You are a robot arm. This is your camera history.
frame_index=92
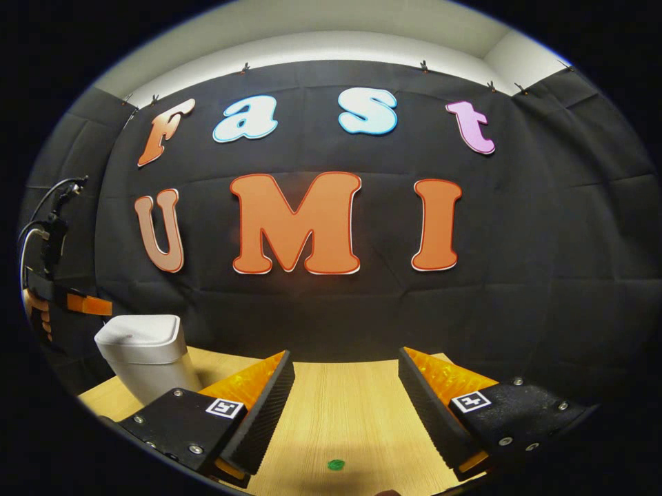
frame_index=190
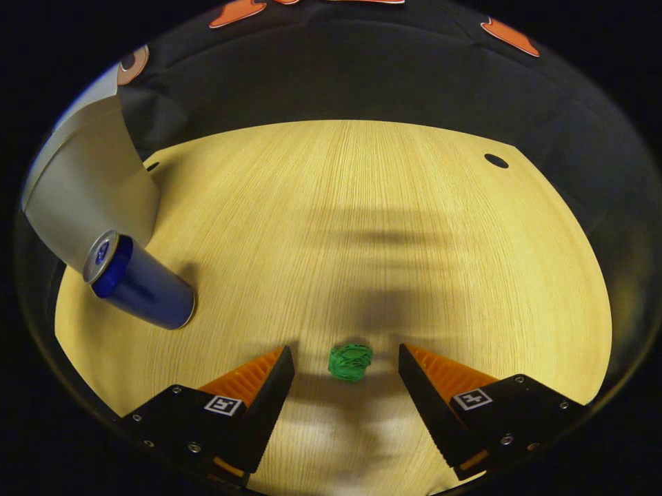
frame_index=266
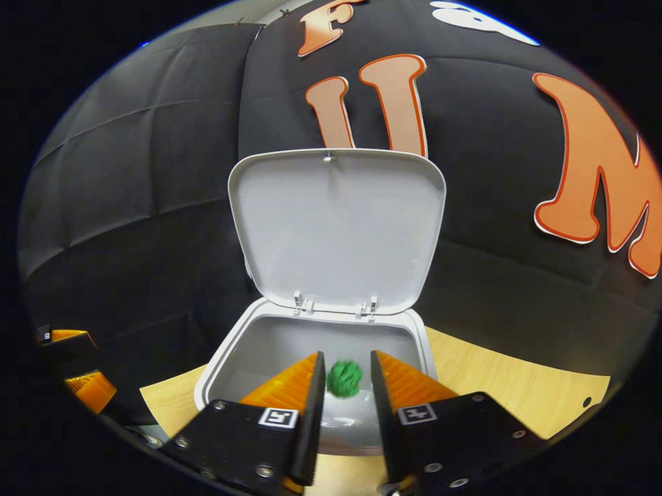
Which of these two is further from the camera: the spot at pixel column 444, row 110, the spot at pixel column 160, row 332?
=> The spot at pixel column 160, row 332.
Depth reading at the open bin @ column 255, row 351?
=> 0.237 m.
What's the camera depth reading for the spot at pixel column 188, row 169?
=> 0.570 m.
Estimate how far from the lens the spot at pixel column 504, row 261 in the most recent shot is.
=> 0.304 m.
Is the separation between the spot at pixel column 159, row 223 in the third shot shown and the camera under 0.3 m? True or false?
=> False.
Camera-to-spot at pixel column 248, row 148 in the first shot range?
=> 0.563 m.
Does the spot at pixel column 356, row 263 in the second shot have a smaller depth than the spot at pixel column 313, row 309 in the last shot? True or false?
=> True.
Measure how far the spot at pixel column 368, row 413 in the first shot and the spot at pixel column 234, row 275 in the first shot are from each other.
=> 0.551 m.
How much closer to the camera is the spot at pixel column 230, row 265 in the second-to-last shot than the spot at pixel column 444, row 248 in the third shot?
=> 0.192 m.
